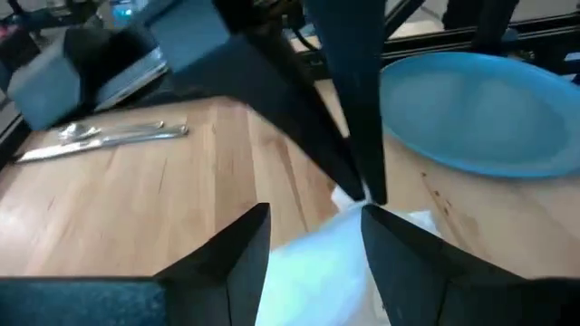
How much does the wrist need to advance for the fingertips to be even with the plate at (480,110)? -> The plate at (480,110): 287 mm.
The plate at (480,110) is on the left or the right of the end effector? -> Going by the photo, right.
